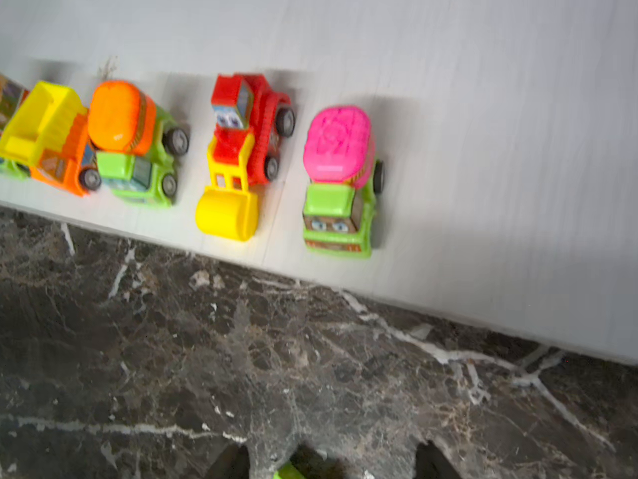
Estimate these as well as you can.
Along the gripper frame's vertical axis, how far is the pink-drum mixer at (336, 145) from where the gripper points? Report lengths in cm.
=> The TCP, moving up or down in the gripper frame to center on the pink-drum mixer at (336, 145), needs to go 7.0 cm up.
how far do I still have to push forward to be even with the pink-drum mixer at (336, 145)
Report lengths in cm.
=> Depth-wise, along the approach, the pink-drum mixer at (336, 145) lies in front of the fingers by 6.6 cm.
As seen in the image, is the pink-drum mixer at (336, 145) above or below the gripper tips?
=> In the image, the pink-drum mixer at (336, 145) is above the gripper tips.
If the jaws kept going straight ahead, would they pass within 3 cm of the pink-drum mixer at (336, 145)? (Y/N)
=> N
